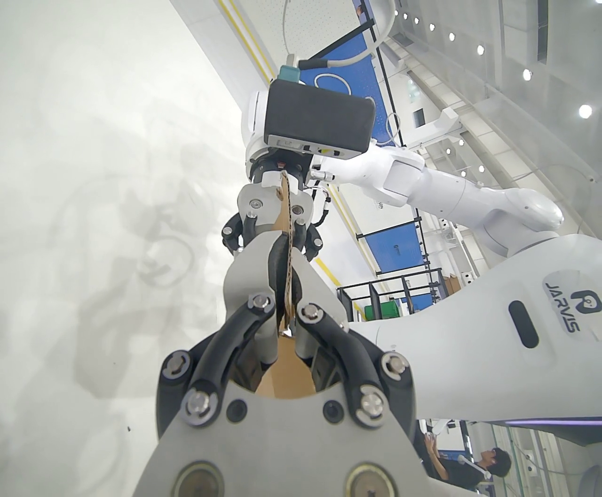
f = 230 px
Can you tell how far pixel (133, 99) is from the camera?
293 millimeters

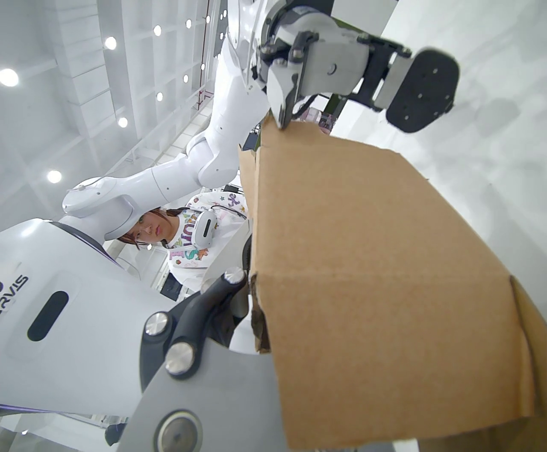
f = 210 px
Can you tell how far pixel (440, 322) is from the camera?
52 millimeters

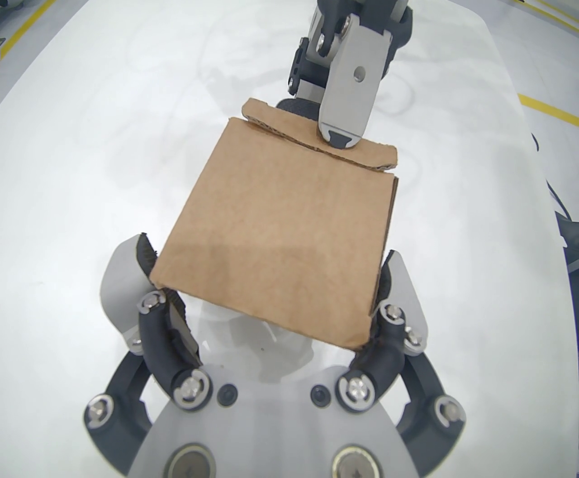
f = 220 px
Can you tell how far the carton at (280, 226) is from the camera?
89 millimeters

